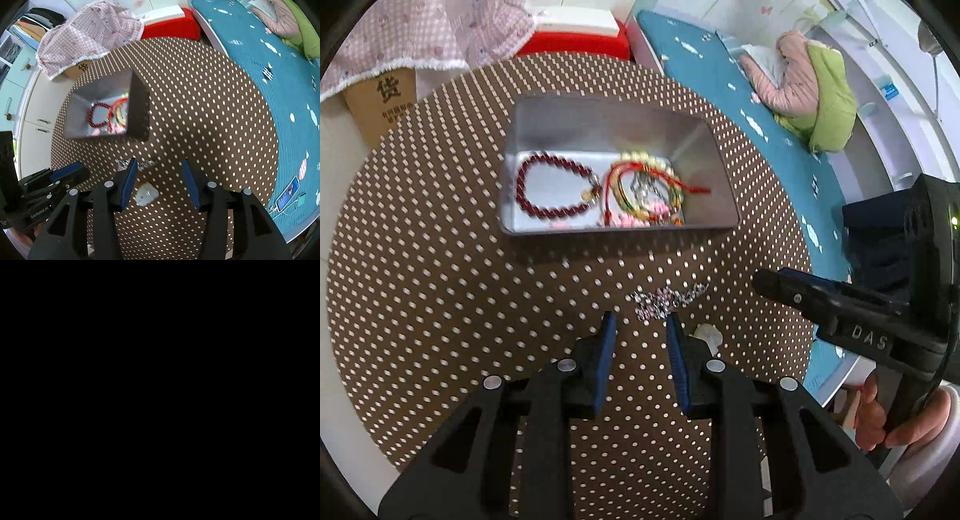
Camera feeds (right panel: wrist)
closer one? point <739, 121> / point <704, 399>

point <704, 399>

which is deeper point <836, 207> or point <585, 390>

point <836, 207>

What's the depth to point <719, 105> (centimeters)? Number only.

68.7

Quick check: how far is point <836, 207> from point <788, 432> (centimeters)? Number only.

126.3

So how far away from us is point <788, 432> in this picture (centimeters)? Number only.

4.5

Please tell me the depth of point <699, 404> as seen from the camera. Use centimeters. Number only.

6.3

